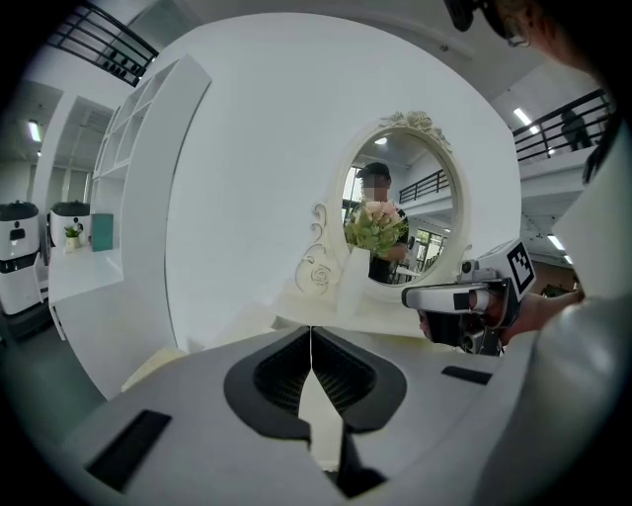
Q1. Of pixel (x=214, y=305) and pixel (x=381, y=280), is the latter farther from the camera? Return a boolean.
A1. false

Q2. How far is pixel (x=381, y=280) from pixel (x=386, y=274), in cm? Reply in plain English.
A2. Looks like 2.8 centimetres.

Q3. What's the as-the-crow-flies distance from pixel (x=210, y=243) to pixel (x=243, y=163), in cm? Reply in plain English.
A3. Looks like 35.9 centimetres.

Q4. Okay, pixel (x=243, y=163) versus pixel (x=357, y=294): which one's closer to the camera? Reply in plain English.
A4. The closer one is pixel (x=357, y=294).

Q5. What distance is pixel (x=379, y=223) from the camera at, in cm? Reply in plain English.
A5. 35.1 centimetres, roughly.

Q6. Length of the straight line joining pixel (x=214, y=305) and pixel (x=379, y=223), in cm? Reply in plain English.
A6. They're about 75.1 centimetres apart.

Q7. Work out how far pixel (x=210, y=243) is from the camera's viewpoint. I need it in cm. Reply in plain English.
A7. Close to 56.4 centimetres.

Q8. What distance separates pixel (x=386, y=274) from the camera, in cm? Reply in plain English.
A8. 51.3 centimetres.

